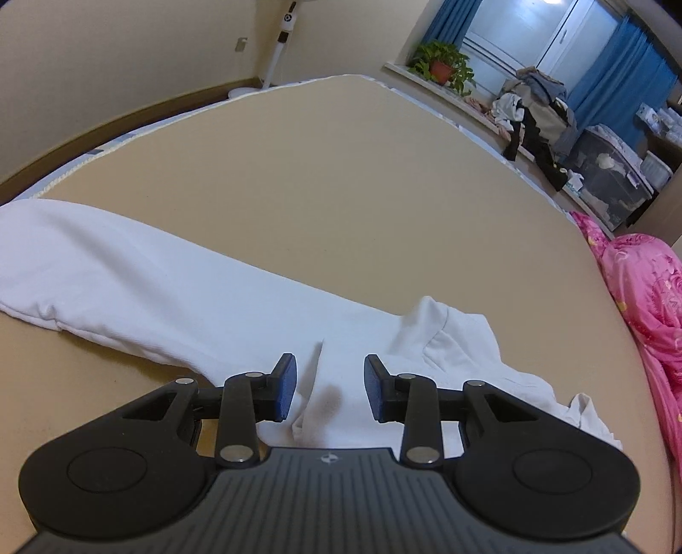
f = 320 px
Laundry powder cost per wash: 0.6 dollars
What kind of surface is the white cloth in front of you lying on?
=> It is lying on a broad, flat tan surface that looks like a bed.
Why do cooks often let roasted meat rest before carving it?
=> Resting helps the meat hold on to its juices when it is cut.
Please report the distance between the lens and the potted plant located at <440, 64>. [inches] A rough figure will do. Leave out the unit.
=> 62
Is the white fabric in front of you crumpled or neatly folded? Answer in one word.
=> Crumpled
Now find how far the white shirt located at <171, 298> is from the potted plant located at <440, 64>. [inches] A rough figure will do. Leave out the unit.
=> 83
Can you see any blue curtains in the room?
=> Yes, by the window.
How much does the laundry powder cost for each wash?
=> The laundry powder costs 0.6 dollars per wash.
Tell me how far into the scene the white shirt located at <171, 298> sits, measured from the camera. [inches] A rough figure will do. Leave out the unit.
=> 9
